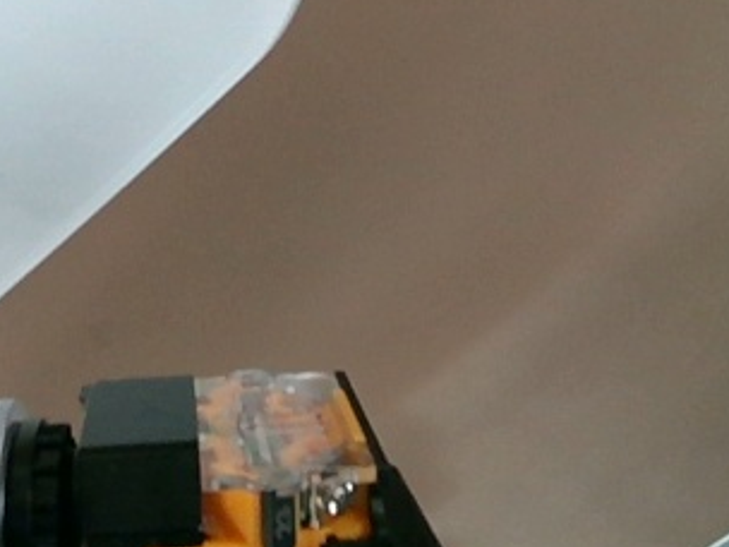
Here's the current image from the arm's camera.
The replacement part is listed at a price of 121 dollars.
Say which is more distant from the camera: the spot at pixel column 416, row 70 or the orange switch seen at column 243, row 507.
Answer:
The spot at pixel column 416, row 70
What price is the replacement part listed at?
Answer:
The replacement part is listed at 121 dollars.
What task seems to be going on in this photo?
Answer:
Handling an electrical-looking part
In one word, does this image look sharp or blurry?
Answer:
Blurry
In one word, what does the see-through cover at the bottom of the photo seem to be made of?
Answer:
Plastic
